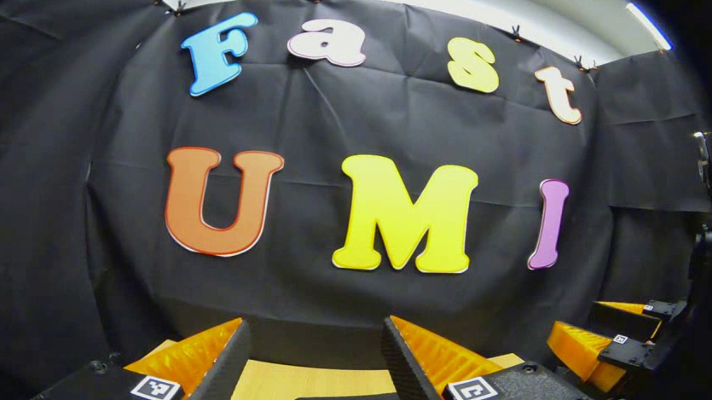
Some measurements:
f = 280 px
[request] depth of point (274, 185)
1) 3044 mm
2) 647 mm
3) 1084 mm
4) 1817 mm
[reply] 2) 647 mm
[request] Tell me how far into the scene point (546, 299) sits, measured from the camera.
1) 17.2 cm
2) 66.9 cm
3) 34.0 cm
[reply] 2) 66.9 cm
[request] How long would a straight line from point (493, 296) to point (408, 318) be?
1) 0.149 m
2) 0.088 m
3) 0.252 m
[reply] 3) 0.252 m
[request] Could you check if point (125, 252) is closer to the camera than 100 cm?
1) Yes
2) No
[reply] 1) Yes
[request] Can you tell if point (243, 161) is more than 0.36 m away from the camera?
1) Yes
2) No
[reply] 1) Yes
